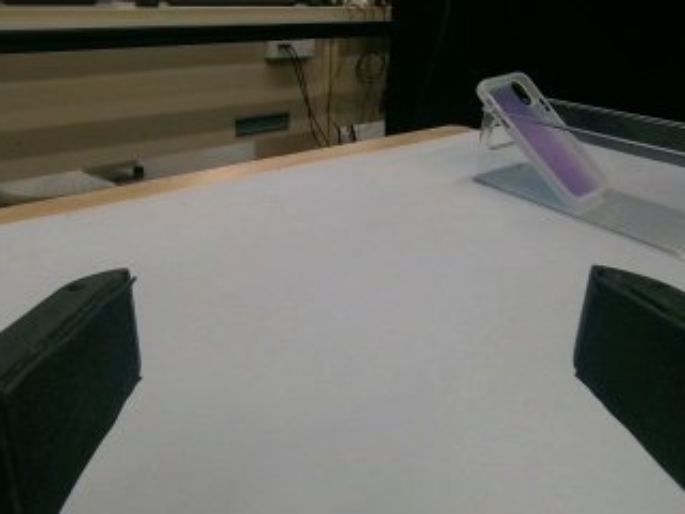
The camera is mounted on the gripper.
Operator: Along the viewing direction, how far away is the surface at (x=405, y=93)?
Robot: approx. 1490 millimeters
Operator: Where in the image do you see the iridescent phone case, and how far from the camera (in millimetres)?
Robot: (x=544, y=133), 445 millimeters
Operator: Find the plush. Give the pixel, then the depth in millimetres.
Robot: I don't see the plush anywhere in the frame.
